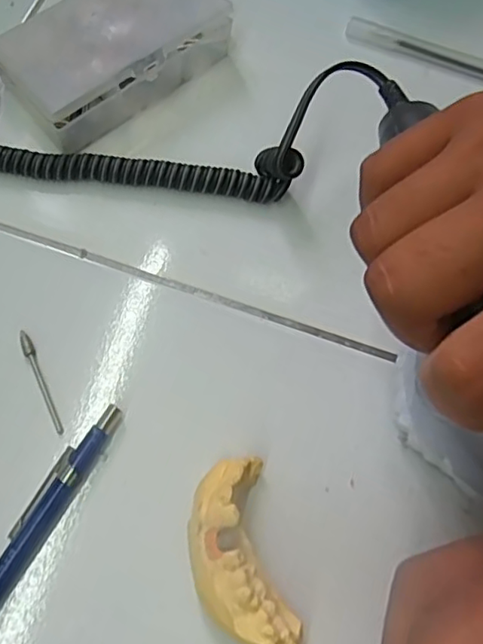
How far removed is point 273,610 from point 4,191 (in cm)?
20.4

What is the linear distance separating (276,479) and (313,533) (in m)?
0.021

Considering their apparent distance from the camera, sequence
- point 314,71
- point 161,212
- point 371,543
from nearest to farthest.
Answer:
point 371,543
point 161,212
point 314,71

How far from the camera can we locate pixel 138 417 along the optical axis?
9.37 inches

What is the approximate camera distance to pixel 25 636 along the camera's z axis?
8.47 inches

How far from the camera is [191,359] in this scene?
0.248 m

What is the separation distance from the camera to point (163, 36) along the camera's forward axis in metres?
0.257

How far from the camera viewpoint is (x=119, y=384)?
0.241m

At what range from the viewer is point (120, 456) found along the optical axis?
0.234m

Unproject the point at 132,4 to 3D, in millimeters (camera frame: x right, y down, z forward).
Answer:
(-56, -167, 259)

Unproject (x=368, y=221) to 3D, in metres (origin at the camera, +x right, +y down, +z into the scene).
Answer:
(0.039, -0.034, 0.182)

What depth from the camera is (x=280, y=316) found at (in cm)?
25.9

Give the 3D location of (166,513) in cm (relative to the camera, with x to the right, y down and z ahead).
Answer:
(-3.1, 6.7, 23.0)

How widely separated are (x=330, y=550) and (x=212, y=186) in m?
0.152

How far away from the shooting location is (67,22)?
0.263m

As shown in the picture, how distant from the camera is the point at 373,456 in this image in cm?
24.4

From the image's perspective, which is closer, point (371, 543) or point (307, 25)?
point (371, 543)

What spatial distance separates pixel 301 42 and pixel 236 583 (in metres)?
0.264

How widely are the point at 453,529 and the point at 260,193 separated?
0.480ft

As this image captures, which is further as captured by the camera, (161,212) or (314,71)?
(314,71)

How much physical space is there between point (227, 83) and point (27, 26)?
117 millimetres

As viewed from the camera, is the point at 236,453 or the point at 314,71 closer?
the point at 236,453

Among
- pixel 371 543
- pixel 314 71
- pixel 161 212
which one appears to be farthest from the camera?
pixel 314 71
